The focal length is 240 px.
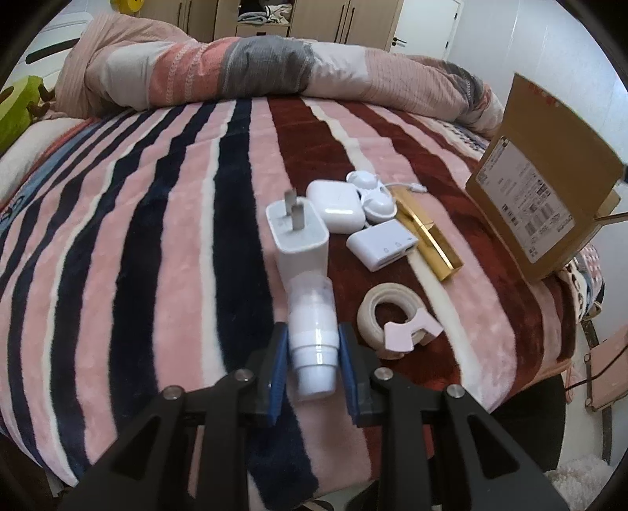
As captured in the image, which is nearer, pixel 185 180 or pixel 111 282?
pixel 111 282

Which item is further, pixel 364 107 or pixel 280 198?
pixel 364 107

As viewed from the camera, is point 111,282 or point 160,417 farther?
point 111,282

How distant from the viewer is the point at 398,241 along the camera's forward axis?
0.164m

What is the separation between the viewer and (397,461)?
4.1cm

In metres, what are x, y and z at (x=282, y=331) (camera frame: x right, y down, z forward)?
(-0.015, 0.031, 0.112)

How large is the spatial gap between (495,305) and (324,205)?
0.166 m

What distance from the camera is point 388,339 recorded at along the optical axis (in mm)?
118

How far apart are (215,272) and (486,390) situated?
202 mm

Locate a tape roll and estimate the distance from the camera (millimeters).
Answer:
(388,314), 142 millimeters

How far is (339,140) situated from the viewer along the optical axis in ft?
0.880

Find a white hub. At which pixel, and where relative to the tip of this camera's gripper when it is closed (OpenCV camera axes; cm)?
[381, 244], offset (4.6, -5.0, 2.9)

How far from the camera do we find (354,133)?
29.3 cm

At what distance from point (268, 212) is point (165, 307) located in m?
0.082

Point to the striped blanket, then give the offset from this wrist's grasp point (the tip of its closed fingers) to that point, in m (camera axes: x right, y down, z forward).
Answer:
(156, 251), offset (-0.108, -0.045, 0.010)

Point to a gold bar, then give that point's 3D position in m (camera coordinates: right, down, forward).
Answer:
(428, 239), at (0.090, -0.021, 0.175)

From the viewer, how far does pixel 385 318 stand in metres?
0.140

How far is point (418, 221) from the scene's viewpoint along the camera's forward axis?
0.183 m

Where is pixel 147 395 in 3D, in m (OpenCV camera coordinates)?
(-0.087, 0.068, 0.091)

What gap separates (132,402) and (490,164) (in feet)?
1.260

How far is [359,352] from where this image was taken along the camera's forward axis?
92mm

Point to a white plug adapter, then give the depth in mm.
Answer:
(298, 236), 114 mm

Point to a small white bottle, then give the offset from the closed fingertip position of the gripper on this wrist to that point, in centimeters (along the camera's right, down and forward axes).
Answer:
[313,334], offset (0.0, -0.4, -2.3)
